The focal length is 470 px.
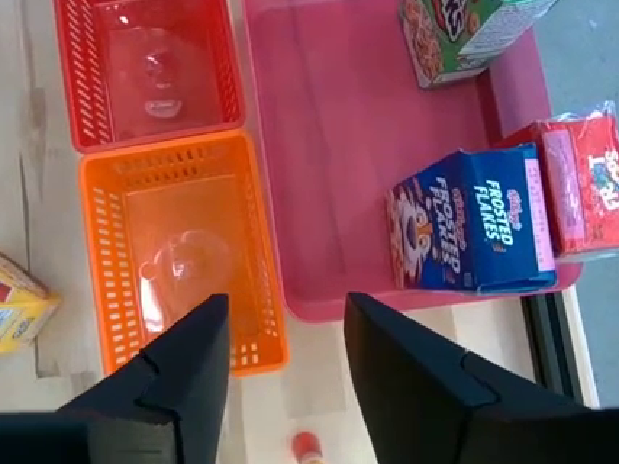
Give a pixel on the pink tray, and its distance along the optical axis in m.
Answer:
(328, 154), 0.364 m

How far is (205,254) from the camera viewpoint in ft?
1.12

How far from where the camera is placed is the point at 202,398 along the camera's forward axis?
7.1 centimetres

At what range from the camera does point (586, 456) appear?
1.78 inches

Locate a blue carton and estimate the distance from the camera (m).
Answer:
(473, 219), 0.238 m

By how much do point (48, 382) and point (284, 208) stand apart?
21.4 cm

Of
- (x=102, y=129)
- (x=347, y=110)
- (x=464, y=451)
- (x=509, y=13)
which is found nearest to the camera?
(x=464, y=451)

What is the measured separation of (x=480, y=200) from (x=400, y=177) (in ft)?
0.44

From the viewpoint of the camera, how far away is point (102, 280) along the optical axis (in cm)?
28.3

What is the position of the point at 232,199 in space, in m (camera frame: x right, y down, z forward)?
(-0.058, -0.024, 0.349)

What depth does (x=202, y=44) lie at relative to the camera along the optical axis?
14.26 inches

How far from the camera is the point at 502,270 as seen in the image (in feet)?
0.76

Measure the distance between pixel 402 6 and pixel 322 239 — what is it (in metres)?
0.19

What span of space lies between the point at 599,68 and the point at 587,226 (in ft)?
4.26

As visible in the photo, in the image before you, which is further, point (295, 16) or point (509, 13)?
point (295, 16)

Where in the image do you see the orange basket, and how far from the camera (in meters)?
(176, 248), 0.340 meters

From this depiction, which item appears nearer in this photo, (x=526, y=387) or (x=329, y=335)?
(x=526, y=387)

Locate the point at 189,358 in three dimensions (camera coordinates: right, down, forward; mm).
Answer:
(-19, 20, 71)

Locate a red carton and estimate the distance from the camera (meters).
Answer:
(589, 184), 0.244 meters

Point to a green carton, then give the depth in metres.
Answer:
[473, 25], 0.292 metres

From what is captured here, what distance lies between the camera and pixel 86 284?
1.083 feet

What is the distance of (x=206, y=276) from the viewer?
340 mm
